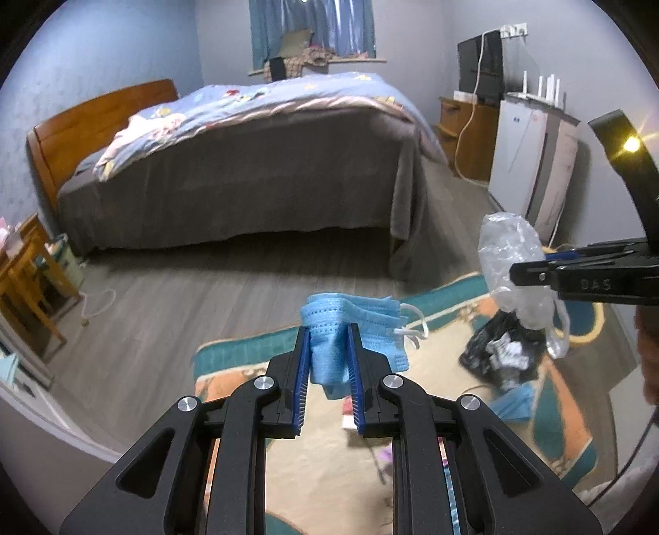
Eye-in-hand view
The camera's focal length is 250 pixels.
Who is nearer to the camera, the surface at <201, 273> or the surface at <509, 325>?

the surface at <509, 325>

What is the distance between the surface at <201, 273> and the surface at <448, 336>, measured point to point (m)? A rough figure will do.

0.83 m

Determine the distance from the surface at <238, 165> to the surface at <509, 325>. (Unit: m) A rough figure will do.

0.76 m

Tell me how far into the scene the surface at <193, 440> sits, measured from the camera. (Unit: m) A rough figure will do.

0.05 m

I need to know which is nearer the camera, the surface at <448, 336> or the surface at <125, 331>.

the surface at <448, 336>

What is the direct line distance between the surface at <460, 359> and the surface at <193, 440> (m)? A rough figure will do.

0.35 m

